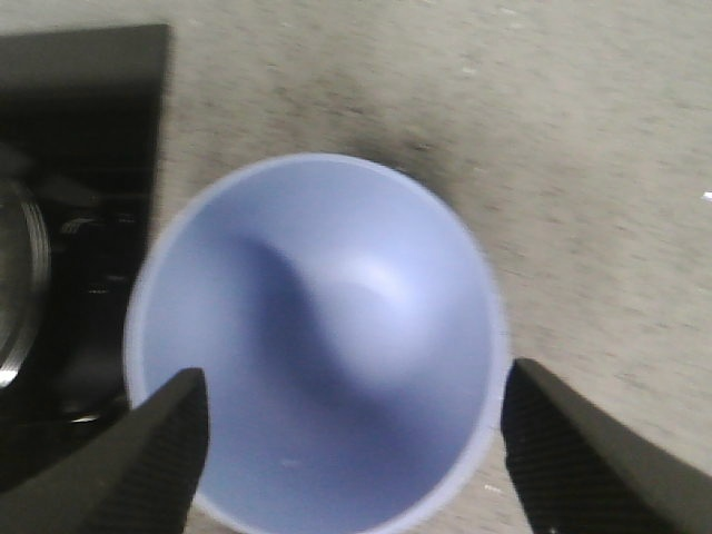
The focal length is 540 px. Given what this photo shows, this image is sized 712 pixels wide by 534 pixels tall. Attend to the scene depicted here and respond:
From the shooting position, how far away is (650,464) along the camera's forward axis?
7.5 cm

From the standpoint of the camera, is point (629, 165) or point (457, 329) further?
point (629, 165)

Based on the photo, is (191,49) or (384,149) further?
(191,49)

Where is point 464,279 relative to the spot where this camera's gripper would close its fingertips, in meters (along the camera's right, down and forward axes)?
(0.042, -0.022, 0.106)

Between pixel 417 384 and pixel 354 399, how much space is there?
0.03m

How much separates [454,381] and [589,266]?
3.69 inches

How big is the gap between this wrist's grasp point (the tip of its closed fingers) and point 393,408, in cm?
14.6

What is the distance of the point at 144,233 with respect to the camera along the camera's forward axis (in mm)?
314

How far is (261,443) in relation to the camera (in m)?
0.24

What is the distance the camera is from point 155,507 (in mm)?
88

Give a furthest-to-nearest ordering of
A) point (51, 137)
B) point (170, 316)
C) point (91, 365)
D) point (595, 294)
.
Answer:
point (51, 137) > point (91, 365) > point (595, 294) > point (170, 316)

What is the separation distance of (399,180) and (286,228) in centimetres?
7.1

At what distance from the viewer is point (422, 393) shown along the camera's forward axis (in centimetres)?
25.1

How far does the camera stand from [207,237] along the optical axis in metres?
0.25

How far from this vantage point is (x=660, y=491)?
0.07 m

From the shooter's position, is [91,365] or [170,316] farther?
[91,365]

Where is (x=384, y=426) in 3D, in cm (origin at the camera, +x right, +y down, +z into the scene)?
(1.1, 7.8, 25.0)

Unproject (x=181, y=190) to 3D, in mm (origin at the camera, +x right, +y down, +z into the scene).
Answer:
(-105, -38, 320)

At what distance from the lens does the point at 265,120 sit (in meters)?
0.32

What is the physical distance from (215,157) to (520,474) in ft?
0.86

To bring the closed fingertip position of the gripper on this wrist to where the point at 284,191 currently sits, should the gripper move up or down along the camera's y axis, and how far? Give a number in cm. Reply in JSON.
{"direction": "up", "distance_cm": 6.0}

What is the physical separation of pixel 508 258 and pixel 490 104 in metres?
0.09

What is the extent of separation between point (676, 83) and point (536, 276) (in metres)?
0.12

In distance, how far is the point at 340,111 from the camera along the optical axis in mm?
314

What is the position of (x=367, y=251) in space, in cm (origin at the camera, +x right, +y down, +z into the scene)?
(0.4, -0.2, 26.8)

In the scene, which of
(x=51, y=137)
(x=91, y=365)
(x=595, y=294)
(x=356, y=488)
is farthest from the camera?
(x=51, y=137)

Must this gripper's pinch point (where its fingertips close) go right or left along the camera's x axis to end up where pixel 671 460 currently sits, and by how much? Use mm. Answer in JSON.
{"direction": "right", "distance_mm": 43}
